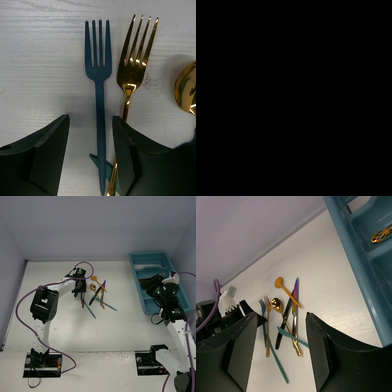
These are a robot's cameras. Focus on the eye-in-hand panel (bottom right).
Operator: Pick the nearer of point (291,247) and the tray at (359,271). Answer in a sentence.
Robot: Out of point (291,247) and the tray at (359,271), closest to the camera is the tray at (359,271).
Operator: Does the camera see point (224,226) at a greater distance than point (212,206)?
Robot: yes
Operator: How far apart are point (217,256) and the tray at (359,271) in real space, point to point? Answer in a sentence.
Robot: Measured in 3D, the distance from point (217,256) to the tray at (359,271) is 64.8 centimeters.
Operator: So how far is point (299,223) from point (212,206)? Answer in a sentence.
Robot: Going straight from point (299,223) to point (212,206) covers 30.4 centimeters.
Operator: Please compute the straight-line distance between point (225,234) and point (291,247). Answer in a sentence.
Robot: The distance separating point (225,234) and point (291,247) is roughly 27.0 centimeters.
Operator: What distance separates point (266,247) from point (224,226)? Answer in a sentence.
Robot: The actual distance between point (266,247) and point (224,226) is close to 18.9 centimeters.
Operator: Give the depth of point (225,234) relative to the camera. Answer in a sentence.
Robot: Measured from the camera, point (225,234) is 61.2 centimeters away.
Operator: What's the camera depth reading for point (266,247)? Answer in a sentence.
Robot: The distance from the camera to point (266,247) comes out to 69.9 centimeters.
